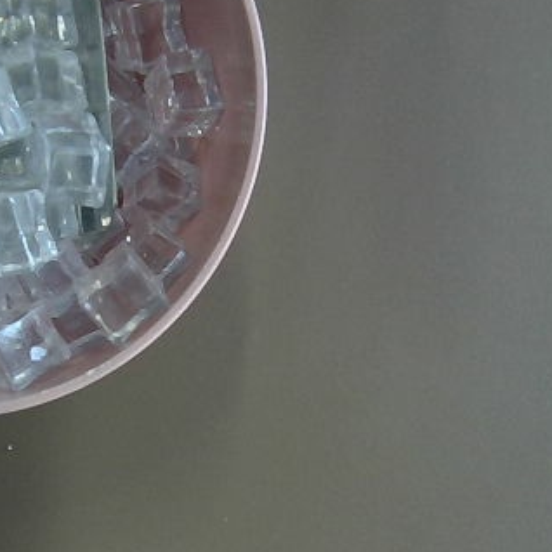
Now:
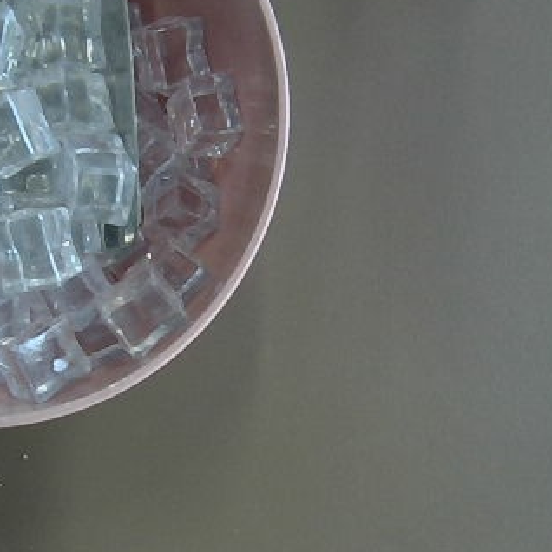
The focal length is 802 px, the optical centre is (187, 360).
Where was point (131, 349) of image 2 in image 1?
[110, 335]
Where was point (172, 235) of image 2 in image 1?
[152, 217]
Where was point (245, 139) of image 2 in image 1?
[225, 117]
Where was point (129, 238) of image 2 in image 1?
[106, 221]
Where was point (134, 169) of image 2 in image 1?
[108, 148]
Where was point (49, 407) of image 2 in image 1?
[27, 395]
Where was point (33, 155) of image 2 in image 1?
[3, 136]
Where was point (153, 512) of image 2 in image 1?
[141, 501]
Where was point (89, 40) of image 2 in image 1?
[60, 17]
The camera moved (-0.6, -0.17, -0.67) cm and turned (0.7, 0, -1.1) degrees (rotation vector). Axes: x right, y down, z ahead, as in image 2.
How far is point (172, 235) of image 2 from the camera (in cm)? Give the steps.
Match in image 1: (152, 217)
Lens distortion: small
Corrected for the turn = (152, 217) rotated by (-0.7, 0, 1.1) degrees = (155, 226)
Disparity in x = 155 - 172 = -17 px
Pixels from centre = 155 - 187 = -32 px
Depth = (focal length * move right - pixels from centre * move ahead) / disparity = (802 * (-0.6) - (-32) * (-0.67)) / (-17) = (-481.2 - 21.44) / (-17) = -502.64 / (-17) = 29.6 cm
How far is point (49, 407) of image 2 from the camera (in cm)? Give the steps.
Match in image 1: (27, 395)
Lens distortion: small
Corrected for the turn = (27, 395) rotated by (-0.7, 0, 1.1) degrees = (26, 402)
Disparity in x = 26 - 49 = -23 px
Pixels from centre = 26 - 187 = -161 px
Depth = (focal length * move right - pixels from centre * move ahead) / disparity = (802 * (-0.6) - (-161) * (-0.67)) / (-23) = (-481.2 - 107.87) / (-23) = -589.07 / (-23) = 25.6 cm
